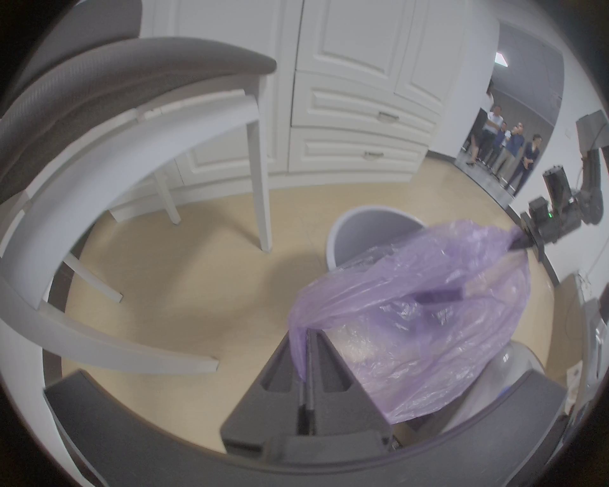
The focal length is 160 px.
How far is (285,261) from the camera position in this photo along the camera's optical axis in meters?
0.464

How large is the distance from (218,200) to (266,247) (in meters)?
0.334

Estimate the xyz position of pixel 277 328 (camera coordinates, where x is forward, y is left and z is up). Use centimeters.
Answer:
(35.0, 6.2, -19.1)

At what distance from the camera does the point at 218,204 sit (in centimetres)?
59.2

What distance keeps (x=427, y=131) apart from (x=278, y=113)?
29.37 inches

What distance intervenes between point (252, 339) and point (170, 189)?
596mm

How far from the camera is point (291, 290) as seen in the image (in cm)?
41.4

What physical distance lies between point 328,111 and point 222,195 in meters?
0.509

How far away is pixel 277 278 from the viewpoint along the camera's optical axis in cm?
42.9

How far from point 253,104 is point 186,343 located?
1.591 ft

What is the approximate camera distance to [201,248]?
1.509 ft

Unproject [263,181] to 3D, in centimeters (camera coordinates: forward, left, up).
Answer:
(30.3, 7.9, 12.2)

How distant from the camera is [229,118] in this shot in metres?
0.152

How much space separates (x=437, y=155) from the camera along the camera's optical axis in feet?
4.920

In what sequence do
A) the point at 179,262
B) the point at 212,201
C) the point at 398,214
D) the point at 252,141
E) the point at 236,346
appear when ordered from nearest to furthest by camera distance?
the point at 252,141 → the point at 398,214 → the point at 236,346 → the point at 179,262 → the point at 212,201

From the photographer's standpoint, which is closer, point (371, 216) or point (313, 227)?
point (371, 216)

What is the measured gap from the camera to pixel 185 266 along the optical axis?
0.414 meters

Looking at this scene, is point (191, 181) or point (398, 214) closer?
point (398, 214)

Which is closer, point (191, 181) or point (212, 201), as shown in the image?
point (191, 181)

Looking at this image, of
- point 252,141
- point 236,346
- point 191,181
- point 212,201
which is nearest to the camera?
point 252,141

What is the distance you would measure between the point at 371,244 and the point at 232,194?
1.865 ft

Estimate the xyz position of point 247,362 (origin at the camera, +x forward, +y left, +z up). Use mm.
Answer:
(294, 122, -252)

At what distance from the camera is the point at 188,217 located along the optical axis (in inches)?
21.06
